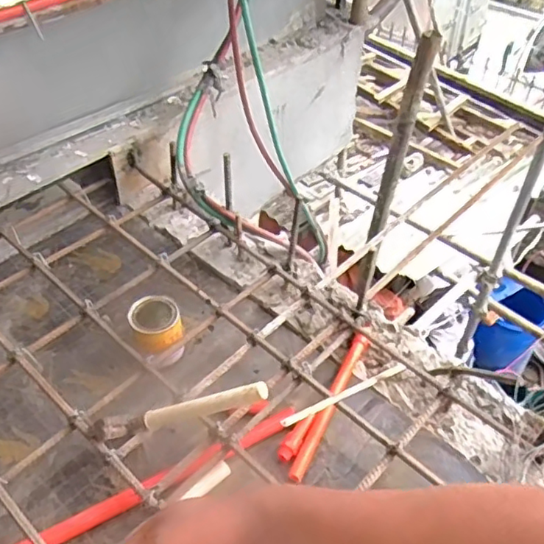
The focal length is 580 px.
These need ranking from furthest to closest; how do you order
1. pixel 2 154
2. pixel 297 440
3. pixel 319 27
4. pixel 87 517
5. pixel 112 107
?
pixel 319 27, pixel 112 107, pixel 2 154, pixel 297 440, pixel 87 517

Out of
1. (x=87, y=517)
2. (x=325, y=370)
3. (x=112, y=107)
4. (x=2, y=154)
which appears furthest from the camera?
(x=112, y=107)

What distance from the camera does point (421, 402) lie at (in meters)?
0.998

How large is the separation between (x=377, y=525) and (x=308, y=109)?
1.531 m

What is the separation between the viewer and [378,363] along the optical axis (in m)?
1.042

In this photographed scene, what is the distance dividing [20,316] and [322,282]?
1.916 feet

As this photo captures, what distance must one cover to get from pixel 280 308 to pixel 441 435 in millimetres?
377

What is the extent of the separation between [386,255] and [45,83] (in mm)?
2007

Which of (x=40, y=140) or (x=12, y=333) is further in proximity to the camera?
(x=40, y=140)

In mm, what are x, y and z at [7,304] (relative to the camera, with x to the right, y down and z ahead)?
(-514, 63, 1130)

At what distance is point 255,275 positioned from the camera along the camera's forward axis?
1.167 meters

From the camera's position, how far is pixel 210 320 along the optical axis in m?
1.090

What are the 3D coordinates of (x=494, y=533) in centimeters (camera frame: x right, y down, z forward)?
(10.8, 12.7, 28.2)

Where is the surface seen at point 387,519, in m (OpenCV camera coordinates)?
(0.064, 0.137, 0.322)

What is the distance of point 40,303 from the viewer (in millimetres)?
1128

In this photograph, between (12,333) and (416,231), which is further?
(416,231)

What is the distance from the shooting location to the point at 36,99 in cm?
118.7

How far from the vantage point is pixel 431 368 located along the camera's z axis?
1.043 metres

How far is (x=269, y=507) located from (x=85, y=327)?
0.792 metres

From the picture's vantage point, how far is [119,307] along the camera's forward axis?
110.8 cm

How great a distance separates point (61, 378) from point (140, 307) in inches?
7.57

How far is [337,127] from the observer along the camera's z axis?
74.28 inches

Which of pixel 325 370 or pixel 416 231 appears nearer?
pixel 325 370
